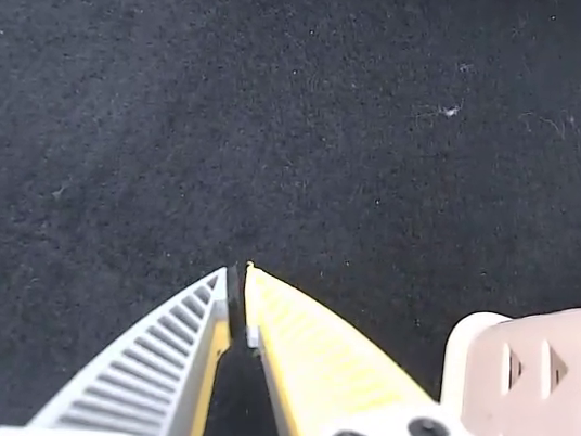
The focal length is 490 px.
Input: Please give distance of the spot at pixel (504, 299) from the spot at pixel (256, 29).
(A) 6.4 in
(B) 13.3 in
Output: A
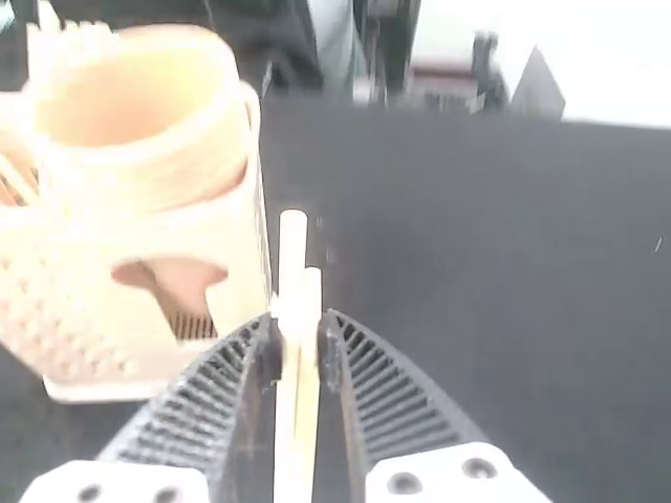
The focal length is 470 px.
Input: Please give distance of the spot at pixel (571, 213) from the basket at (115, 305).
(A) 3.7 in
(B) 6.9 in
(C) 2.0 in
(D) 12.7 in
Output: D
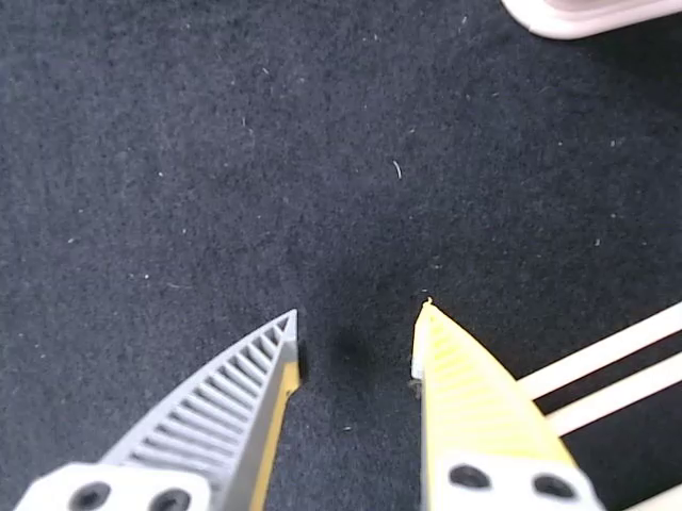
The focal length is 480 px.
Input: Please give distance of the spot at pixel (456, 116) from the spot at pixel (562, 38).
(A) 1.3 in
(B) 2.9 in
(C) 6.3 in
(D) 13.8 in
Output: A
